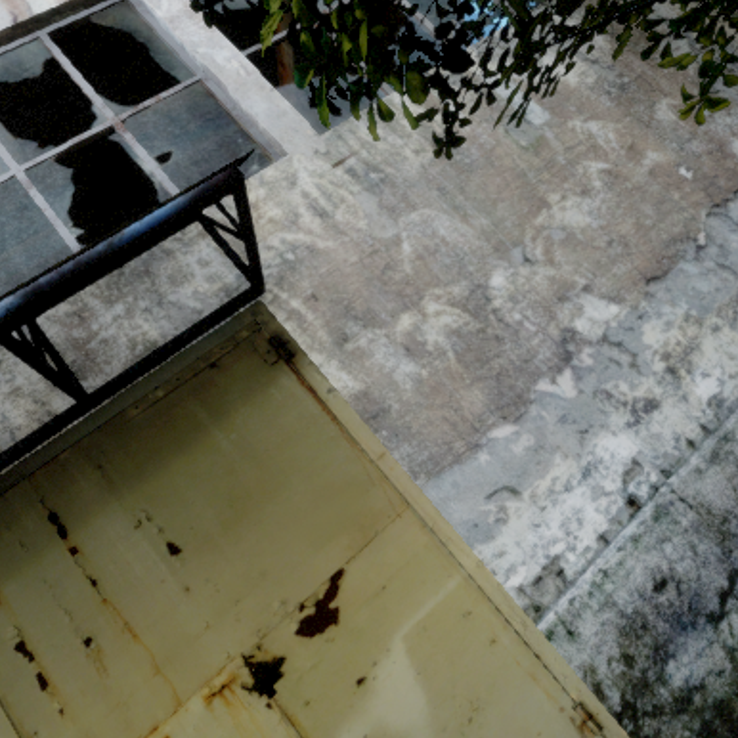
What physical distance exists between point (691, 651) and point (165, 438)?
12.6 feet

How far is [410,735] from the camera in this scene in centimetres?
389

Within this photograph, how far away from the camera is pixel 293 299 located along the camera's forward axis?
15.8 ft

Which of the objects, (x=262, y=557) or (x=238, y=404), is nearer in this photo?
(x=262, y=557)

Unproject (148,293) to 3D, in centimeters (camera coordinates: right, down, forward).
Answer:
(-169, -60, 474)

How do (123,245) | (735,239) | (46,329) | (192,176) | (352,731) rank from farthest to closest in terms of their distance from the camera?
1. (192,176)
2. (735,239)
3. (46,329)
4. (352,731)
5. (123,245)

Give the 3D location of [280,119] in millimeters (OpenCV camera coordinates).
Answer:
(-789, -2249, 5363)

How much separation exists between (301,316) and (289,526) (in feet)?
5.12

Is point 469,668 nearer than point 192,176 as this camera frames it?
Yes

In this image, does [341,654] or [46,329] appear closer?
[341,654]

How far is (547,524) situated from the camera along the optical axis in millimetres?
4371

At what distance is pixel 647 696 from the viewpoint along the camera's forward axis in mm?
4061

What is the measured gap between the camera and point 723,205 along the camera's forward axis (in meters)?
5.39

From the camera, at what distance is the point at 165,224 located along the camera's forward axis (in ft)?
10.8

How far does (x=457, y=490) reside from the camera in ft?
14.5

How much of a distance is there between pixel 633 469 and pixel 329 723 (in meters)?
2.69

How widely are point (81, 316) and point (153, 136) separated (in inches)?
279

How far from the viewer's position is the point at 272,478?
4.32 metres

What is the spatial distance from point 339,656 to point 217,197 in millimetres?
2905

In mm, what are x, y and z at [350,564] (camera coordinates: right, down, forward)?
(-111, 1284, 4177)

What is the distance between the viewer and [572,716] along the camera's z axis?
397 centimetres

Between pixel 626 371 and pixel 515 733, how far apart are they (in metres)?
2.64

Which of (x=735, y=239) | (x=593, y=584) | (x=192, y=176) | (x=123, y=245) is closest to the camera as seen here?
(x=123, y=245)
